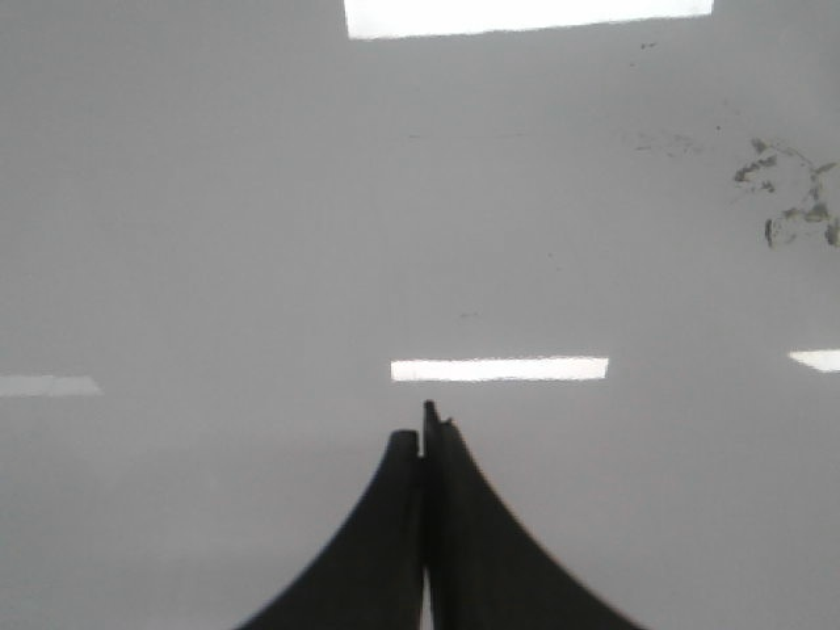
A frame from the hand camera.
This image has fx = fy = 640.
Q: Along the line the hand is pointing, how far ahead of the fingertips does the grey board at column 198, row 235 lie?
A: 23.7 cm.
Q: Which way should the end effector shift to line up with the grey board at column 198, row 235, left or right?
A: Left.
